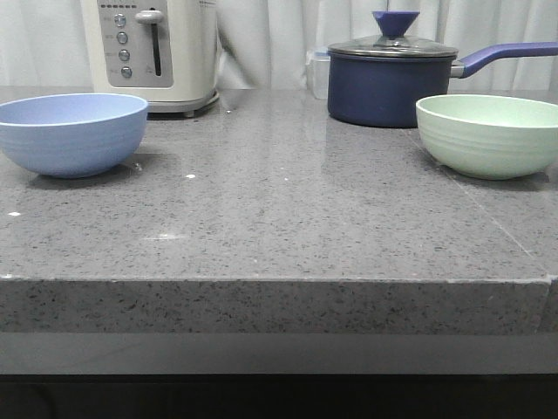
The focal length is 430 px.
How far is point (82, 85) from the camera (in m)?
0.834
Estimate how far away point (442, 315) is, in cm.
25.3
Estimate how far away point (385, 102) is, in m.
0.532
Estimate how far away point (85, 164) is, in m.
0.356
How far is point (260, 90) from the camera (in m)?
0.875
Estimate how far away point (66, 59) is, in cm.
80.8
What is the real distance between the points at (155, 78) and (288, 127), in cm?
34.8
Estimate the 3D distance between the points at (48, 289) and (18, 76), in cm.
75.6
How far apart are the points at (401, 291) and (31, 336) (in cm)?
23.8
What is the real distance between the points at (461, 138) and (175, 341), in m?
0.269
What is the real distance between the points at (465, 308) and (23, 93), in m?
0.890
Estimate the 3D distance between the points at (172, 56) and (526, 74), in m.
0.666
